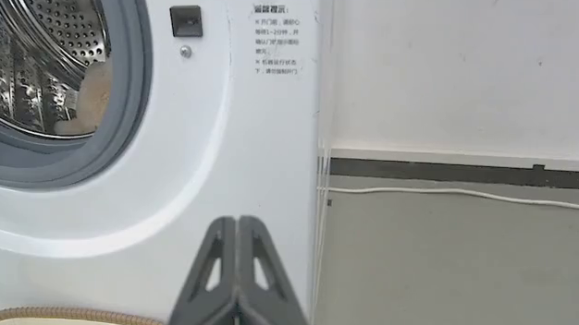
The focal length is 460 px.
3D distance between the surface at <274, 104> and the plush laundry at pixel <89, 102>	15.2 inches
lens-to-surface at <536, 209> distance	35.7 inches
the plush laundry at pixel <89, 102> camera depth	24.0 inches
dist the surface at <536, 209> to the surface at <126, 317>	30.4 inches
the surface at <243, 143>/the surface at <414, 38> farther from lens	The surface at <414, 38>
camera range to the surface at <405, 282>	29.8 inches
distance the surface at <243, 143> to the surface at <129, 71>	4.3 inches
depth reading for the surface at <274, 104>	13.2 inches
